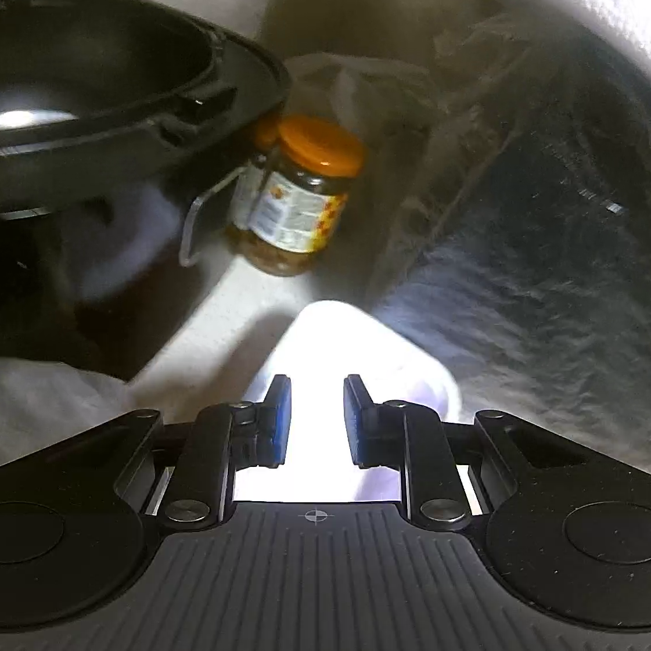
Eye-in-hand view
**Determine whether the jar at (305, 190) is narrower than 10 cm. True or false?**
true

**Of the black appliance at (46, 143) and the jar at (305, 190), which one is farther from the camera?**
the jar

